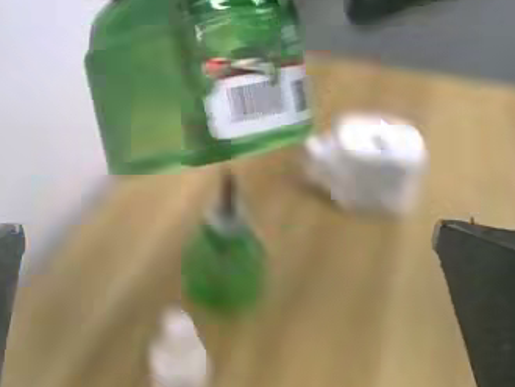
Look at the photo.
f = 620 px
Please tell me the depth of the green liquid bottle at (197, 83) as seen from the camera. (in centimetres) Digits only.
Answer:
10.2
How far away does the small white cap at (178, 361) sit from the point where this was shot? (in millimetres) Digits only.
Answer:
286
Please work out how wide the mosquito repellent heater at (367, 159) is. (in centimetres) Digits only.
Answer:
7.4
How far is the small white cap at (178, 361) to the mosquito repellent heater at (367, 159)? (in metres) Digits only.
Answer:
0.177
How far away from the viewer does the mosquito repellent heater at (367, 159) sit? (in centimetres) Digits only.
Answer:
37.7
